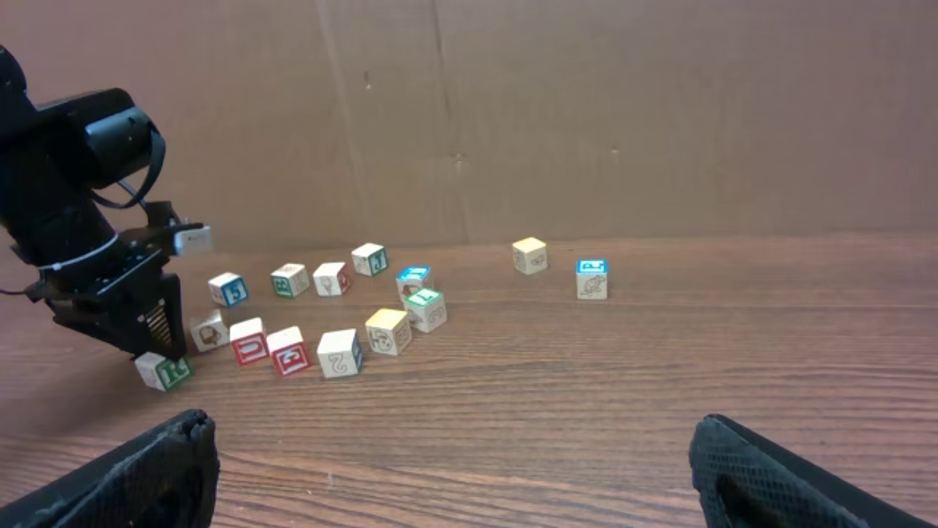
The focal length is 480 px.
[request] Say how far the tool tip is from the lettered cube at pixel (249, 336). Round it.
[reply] I estimate 0.41 m.
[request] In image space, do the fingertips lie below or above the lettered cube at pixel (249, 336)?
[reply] In the frame, the fingertips are below the lettered cube at pixel (249, 336).
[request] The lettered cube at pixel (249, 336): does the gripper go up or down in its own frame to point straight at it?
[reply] To aim directly at the lettered cube at pixel (249, 336), the end effector must shift, in its own frame, down.
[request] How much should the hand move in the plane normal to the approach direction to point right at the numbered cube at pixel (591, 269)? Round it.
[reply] In the gripper frame, pointing the fingers straight at the numbered cube at pixel (591, 269) calls for a shift of 0.12 m to the right and 0.13 m down.
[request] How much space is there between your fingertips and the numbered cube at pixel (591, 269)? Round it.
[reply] Around 0.40 m to the numbered cube at pixel (591, 269).
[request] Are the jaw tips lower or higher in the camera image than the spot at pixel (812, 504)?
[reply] In the camera image, the jaw tips appear higher than the spot at pixel (812, 504).
